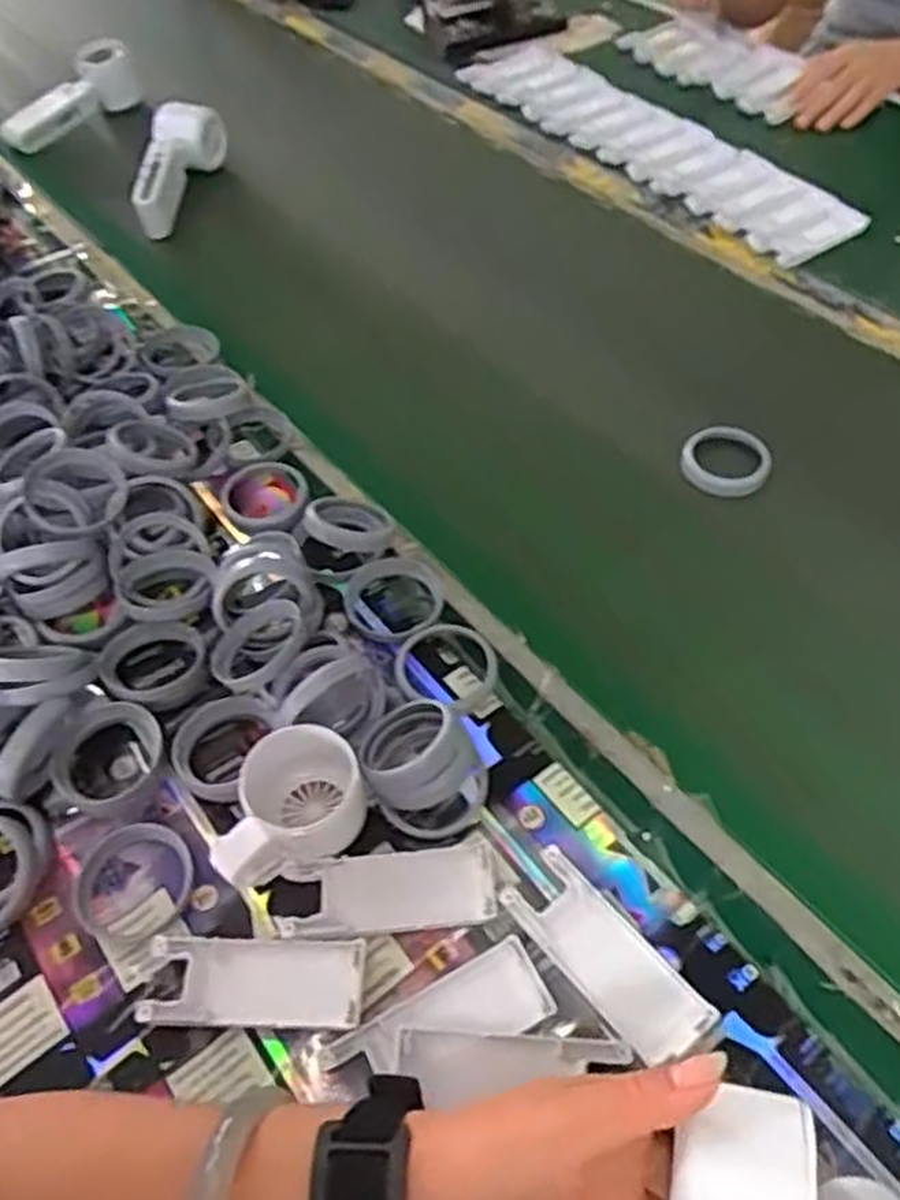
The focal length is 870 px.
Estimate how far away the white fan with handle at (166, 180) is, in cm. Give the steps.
Opposite edges: (198, 104), (159, 241)
True span ≈ 14.8 cm
Span in the image = sqrt((198 - 159)^2 + (241 - 104)^2) = 142 px
Distance = focal length * true span / span in the image = 870 * 14.8 / 142 = 90.7 cm
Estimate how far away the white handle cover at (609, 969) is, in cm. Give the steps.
Opposite edges: (542, 853), (714, 1030)
True span ≈ 11.8 cm
Span in the image = sqrt((714 - 542)^2 + (1030 - 853)^2) = 247 px
Distance = focal length * true span / span in the image = 870 * 11.8 / 247 = 41.6 cm
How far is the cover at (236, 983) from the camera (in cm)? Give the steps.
Opposite edges: (136, 1004), (361, 1010)
True span ≈ 10.8 cm
Span in the image = sqrt((361 - 136)^2 + (1010 - 1004)^2) = 225 px
Distance = focal length * true span / span in the image = 870 * 10.8 / 225 = 41.8 cm
